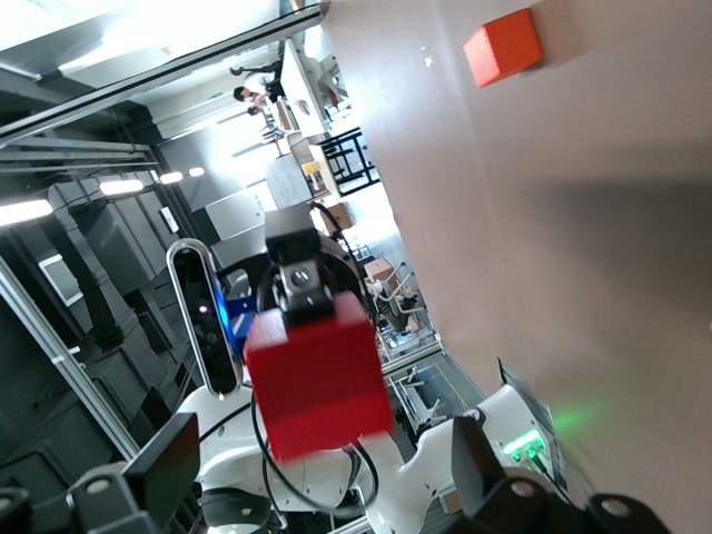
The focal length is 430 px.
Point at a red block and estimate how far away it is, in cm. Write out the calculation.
Pixel: (505, 47)
Opposite edges: (469, 61), (536, 34)
Apparent size = √((536 - 469)² + (61 - 34)²) = 72 px
True size ≈ 6.7 cm
Depth = focal length · true size / apparent size = 430 · 6.7 / 72 = 40.0 cm
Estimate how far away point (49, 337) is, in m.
1.257
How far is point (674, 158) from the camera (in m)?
0.317
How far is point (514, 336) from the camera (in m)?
0.793
